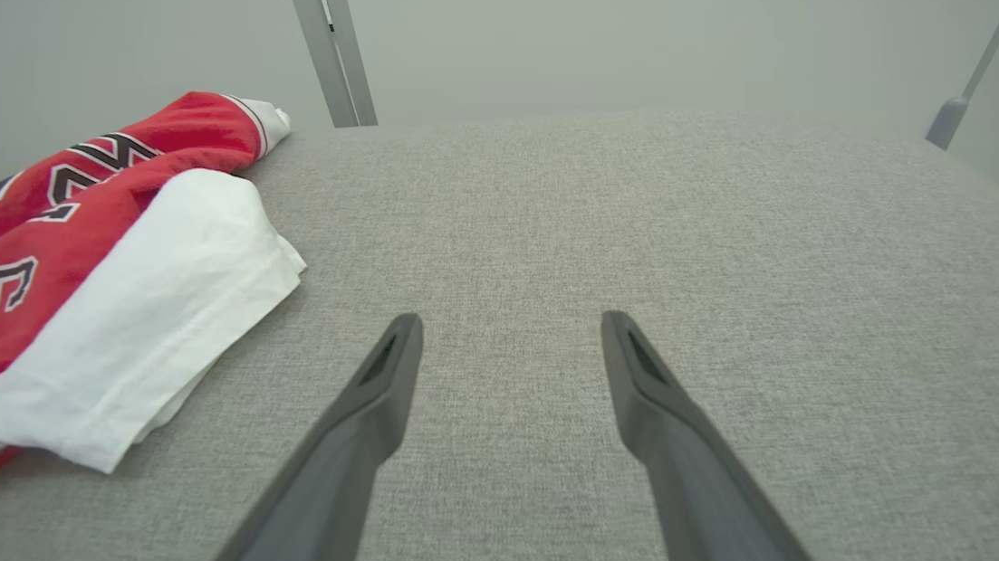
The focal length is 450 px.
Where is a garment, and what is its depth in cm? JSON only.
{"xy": [13, 249], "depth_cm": 18.7}
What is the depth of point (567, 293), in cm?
20.7
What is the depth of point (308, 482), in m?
0.064
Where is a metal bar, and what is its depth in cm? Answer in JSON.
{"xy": [323, 34], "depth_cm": 64.9}
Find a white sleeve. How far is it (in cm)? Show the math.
Position in the image: (198, 270)
Opposite edges: (85, 280), (194, 384)
Apparent size = sqrt((194 - 85)^2 + (384 - 280)^2) = 151 px
Physical size: about 5.9 cm
Distance from the camera = focal length * physical size / apparent size = 450 * 5.9 / 151 = 17.6 cm
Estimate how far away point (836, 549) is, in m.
0.128
